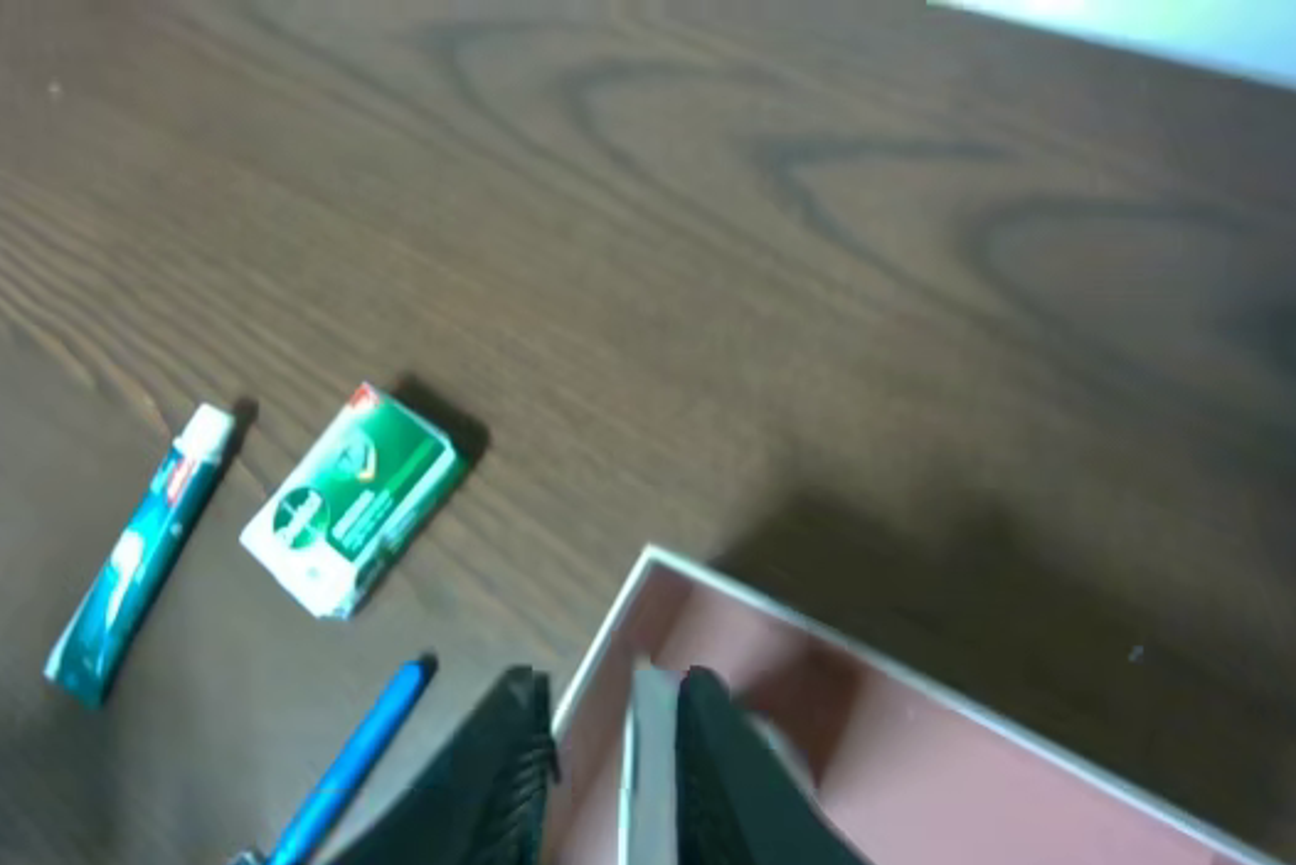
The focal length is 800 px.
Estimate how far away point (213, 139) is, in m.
0.45
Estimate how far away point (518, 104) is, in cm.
40.3
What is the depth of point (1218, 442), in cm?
28.5
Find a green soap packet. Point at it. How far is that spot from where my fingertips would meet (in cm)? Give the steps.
Where the fingertips would meet: at (602, 733), depth ≈ 9.5 cm
Green soap packet: at (378, 471), depth ≈ 33.2 cm
Forward = object depth − fingertip depth = 33.2 − 9.5 = 23.7 cm
Right of the fingertips ≈ -9.3 cm
Down from the fingertips ≈ -2.2 cm
Total distance = √(forward² + right² + down²) = √(23.7² + (-9.3)² + (-2.2)²) = 25.6 cm
